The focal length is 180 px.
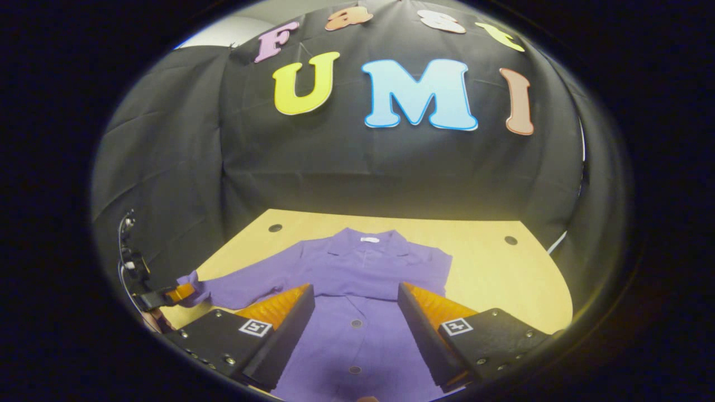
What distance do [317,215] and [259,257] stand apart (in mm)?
304

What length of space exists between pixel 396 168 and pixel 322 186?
0.945 ft

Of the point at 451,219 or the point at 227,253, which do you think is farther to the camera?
the point at 451,219

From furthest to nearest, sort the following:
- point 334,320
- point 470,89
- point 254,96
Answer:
point 254,96, point 470,89, point 334,320

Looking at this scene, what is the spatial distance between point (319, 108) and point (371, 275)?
0.627 meters

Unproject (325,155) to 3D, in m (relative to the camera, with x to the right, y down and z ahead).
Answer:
(-0.118, -0.206, 0.618)

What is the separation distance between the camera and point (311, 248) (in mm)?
492

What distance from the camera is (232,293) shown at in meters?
0.300

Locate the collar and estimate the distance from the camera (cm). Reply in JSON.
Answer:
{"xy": [369, 242], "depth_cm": 51.4}

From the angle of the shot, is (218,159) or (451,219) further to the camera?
(218,159)

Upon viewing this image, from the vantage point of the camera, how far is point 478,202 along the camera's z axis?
0.558 metres

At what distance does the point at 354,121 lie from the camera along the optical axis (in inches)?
21.41

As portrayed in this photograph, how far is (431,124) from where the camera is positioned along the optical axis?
0.473 m

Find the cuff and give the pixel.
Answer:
(196, 287)

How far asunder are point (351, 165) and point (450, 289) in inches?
20.66

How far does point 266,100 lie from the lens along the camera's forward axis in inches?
22.76

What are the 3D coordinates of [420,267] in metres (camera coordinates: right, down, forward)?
(0.148, 0.167, 0.389)

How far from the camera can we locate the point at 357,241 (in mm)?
524

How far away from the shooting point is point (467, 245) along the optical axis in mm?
470
